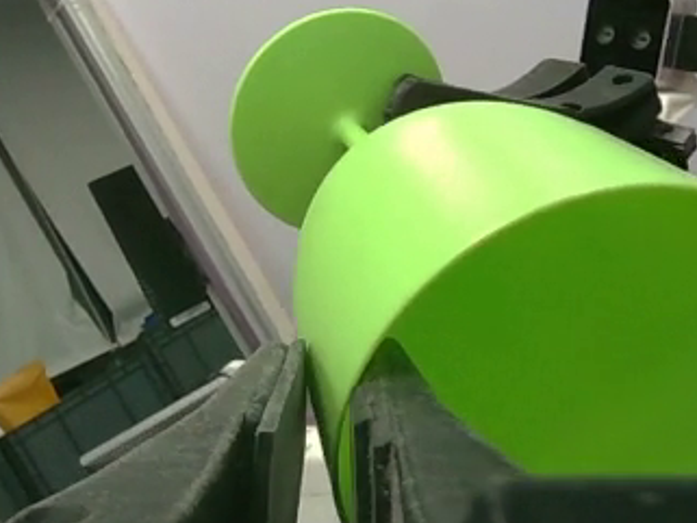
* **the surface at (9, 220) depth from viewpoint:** 3.112 m
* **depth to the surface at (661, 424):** 0.152 m
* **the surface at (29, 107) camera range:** 3.402 m
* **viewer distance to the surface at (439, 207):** 0.128 m
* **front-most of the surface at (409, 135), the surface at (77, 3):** the surface at (409, 135)
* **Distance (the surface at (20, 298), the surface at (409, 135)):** 3.071 m
